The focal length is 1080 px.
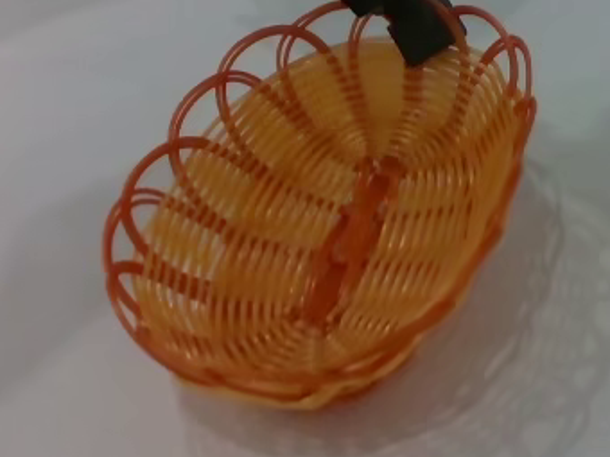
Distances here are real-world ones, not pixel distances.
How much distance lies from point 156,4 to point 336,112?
0.693ft

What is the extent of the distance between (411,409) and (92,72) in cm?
27.9

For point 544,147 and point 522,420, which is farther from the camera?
point 544,147

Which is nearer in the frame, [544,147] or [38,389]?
[38,389]

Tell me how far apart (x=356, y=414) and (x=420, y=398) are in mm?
20

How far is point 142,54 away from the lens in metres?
0.541

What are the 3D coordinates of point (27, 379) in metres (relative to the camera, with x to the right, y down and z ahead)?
(-0.086, 0.047, 0.354)

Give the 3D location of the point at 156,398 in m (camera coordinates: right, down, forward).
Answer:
(-0.045, 0.051, 0.339)

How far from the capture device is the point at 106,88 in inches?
20.21

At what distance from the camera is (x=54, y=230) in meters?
0.421

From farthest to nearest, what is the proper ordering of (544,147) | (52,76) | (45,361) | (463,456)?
1. (52,76)
2. (544,147)
3. (45,361)
4. (463,456)

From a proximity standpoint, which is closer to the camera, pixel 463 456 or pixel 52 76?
pixel 463 456

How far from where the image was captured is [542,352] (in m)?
0.334

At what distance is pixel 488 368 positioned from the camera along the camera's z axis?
0.331m

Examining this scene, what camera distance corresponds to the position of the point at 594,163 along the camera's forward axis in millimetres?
414

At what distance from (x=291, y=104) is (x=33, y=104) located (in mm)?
150

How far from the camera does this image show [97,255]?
405mm

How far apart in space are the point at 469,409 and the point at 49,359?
13.7 centimetres

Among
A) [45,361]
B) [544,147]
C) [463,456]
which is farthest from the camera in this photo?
[544,147]

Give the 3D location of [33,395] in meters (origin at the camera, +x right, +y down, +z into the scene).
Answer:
(-0.083, 0.051, 0.348)

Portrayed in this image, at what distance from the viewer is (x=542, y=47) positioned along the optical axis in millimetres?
498

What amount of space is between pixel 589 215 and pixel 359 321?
3.95 inches

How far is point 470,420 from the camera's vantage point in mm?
315
